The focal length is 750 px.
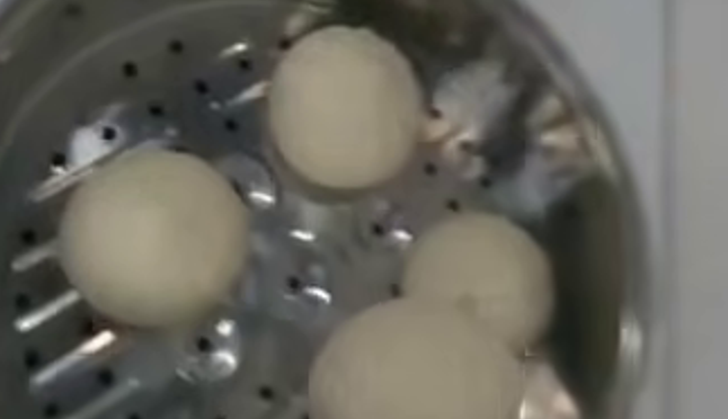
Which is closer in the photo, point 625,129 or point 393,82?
point 393,82

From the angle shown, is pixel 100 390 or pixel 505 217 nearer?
pixel 100 390

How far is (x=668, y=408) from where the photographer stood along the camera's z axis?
1.831ft

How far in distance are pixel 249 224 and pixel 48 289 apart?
0.089 metres

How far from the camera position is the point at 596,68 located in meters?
0.601

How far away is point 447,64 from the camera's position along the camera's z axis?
38.0cm

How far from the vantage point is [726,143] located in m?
0.623

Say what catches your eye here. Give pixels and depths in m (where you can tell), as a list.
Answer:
- baozi [415,397]
- steamer [1,170]: 0.324 m

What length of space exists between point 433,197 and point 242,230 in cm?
10.7

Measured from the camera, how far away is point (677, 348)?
57.4 cm

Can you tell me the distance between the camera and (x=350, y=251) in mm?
365

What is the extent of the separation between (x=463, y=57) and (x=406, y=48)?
0.095ft

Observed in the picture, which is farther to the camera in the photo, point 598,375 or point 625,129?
point 625,129

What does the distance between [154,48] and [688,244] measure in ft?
1.448

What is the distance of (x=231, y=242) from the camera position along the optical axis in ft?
1.039

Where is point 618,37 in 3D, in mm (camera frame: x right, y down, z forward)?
(208, -139, 615)

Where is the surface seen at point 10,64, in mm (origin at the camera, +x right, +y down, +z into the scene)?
(-137, -56, 299)

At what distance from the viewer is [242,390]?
33.5 centimetres
